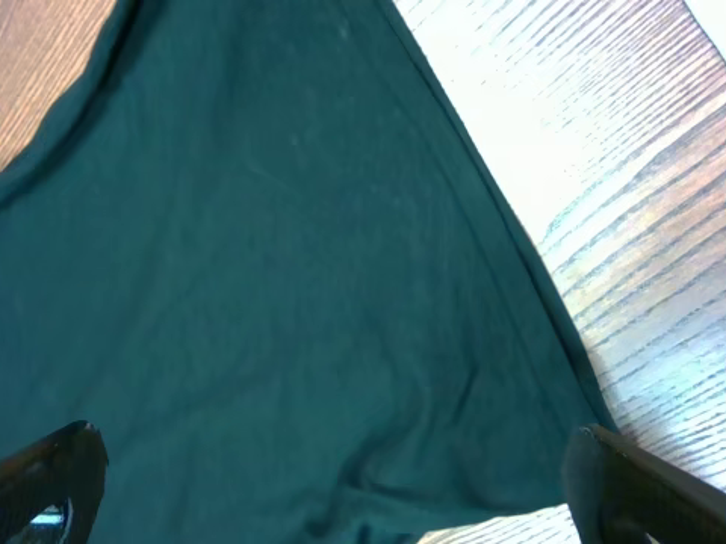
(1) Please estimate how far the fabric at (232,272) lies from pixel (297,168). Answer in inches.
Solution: 3.3
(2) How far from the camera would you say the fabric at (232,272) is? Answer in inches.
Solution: 12.8
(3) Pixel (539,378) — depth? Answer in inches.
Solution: 10.5
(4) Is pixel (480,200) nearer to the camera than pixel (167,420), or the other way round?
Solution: pixel (480,200)
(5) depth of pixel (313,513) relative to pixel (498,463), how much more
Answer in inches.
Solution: 1.9
